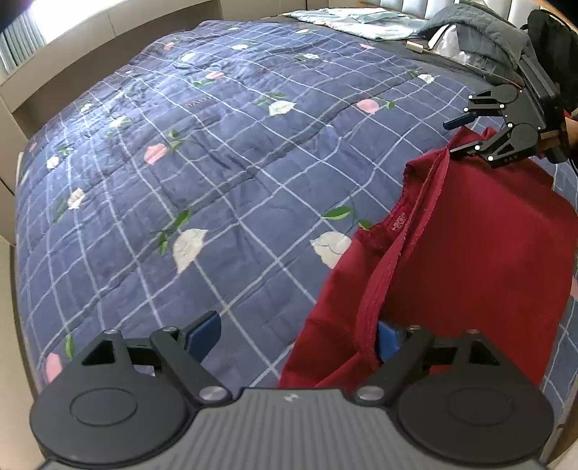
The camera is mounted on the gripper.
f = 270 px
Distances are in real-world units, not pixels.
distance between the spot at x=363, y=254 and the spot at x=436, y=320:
0.090 m
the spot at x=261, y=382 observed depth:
0.203 m
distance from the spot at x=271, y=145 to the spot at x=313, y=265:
0.191 m
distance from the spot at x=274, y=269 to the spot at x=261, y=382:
0.104 m
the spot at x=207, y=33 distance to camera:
0.692 m
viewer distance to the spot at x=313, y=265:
0.251 m
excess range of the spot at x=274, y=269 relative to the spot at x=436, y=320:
0.045 m
